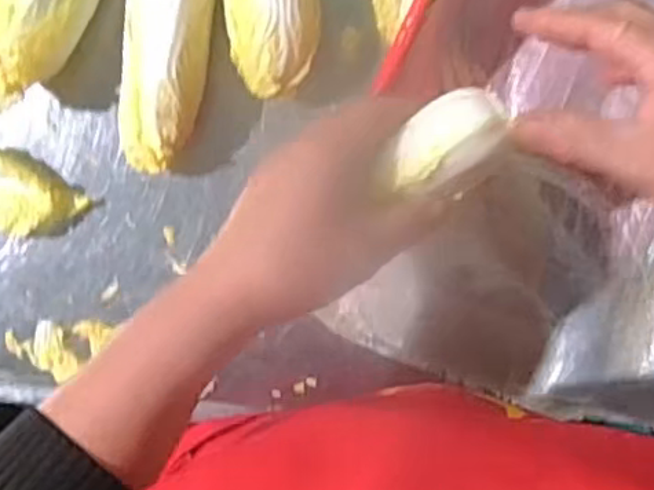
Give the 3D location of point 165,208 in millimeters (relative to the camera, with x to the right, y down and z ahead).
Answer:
(-101, -23, 516)

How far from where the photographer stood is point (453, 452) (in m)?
0.252

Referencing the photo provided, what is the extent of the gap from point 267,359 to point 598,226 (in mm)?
216

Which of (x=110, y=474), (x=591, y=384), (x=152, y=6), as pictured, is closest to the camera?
(x=110, y=474)

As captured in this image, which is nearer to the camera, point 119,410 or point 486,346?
point 119,410

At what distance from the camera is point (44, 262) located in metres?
0.528

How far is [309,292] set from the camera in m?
0.356

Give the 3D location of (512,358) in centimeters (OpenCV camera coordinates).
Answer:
(11.4, 7.0, 51.0)

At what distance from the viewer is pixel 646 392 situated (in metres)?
0.500

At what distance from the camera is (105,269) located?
0.525m

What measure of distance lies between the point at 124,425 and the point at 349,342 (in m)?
0.203

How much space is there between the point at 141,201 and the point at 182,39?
110mm

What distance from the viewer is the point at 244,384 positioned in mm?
525

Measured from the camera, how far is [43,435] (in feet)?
1.102

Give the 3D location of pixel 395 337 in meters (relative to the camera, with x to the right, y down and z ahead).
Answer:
(0.042, 0.058, 0.512)

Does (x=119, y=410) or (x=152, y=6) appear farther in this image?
(x=152, y=6)

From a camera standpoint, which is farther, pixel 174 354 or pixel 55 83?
pixel 55 83

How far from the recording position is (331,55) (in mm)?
505

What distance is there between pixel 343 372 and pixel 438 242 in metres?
0.101

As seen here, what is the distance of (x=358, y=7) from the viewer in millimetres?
500

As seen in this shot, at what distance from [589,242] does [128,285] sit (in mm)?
285

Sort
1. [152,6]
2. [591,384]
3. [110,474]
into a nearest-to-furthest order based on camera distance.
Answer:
[110,474] < [152,6] < [591,384]

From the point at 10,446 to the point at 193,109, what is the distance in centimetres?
22.9
